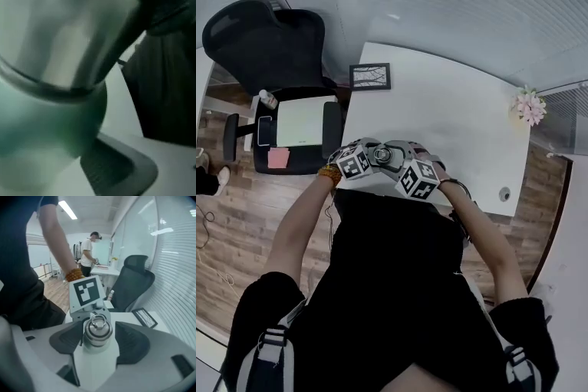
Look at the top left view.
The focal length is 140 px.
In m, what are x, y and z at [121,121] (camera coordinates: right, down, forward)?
(0.035, 0.035, 0.233)

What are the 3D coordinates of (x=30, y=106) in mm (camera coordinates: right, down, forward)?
(-22, 4, 46)

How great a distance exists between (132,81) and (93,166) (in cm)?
26.3

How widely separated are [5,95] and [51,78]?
0.017 metres

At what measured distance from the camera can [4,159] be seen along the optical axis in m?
0.060

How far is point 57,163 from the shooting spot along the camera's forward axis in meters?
0.072

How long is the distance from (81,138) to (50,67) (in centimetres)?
3.6

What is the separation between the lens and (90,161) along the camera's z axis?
91 mm

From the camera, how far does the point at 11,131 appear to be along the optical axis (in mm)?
48

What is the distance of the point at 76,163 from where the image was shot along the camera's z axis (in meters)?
0.153

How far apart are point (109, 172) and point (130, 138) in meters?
0.020

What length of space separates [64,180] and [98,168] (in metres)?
0.069

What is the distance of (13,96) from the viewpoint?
0.043 meters

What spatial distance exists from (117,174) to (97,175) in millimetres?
19

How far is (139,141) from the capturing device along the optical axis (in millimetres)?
76

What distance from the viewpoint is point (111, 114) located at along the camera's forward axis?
23.3cm

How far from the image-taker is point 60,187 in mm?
129

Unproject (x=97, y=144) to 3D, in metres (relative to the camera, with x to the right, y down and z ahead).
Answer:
(0.000, 0.025, 0.086)
